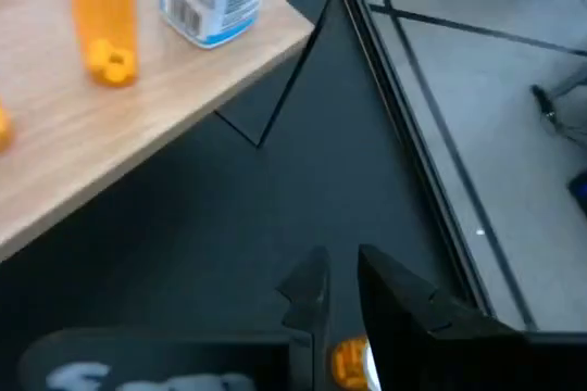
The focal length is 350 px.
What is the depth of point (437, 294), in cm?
7.1
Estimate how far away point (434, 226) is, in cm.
39.0
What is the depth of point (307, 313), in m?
0.064
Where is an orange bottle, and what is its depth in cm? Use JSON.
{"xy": [104, 16], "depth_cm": 13.0}
